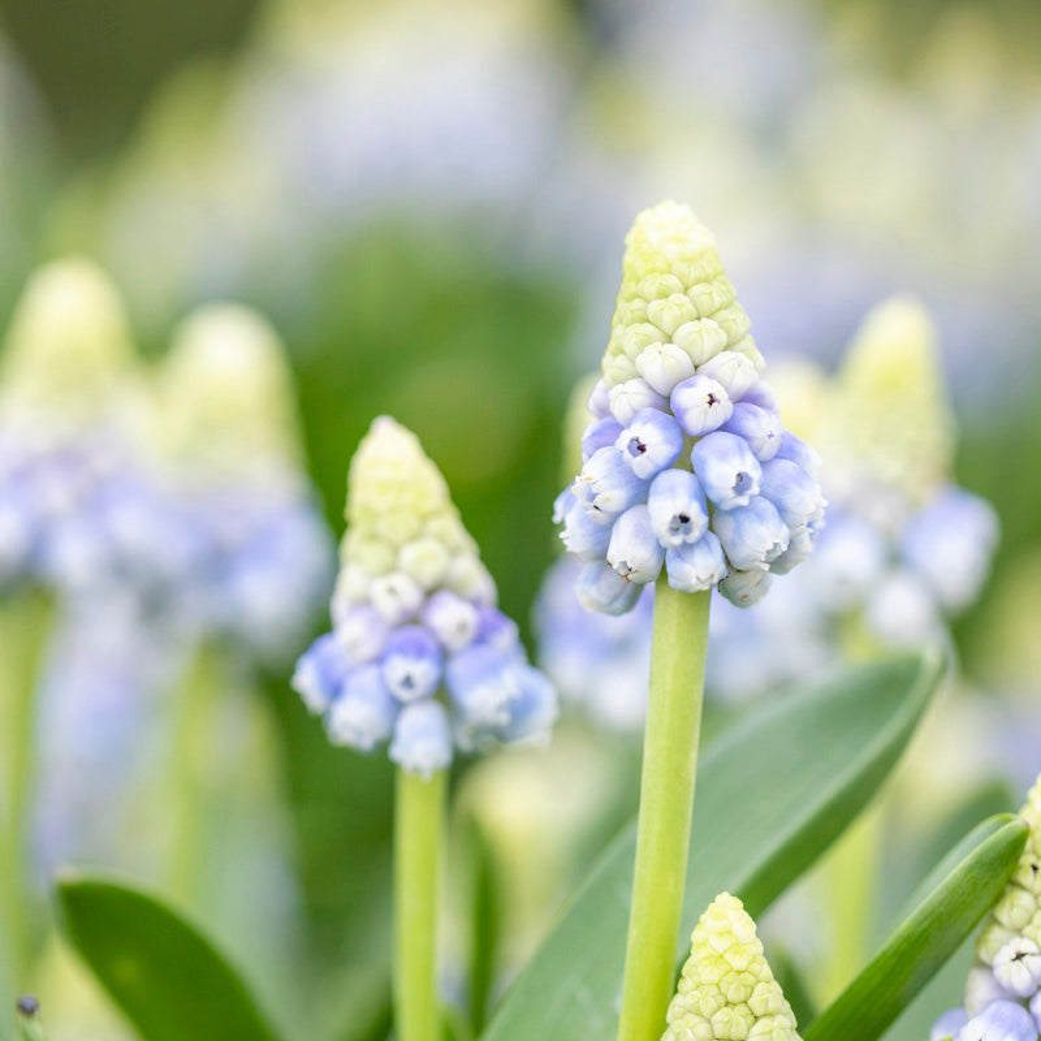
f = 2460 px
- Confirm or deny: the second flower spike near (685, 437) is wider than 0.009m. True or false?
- True
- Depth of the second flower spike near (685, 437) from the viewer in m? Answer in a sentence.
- It's 0.219m away.
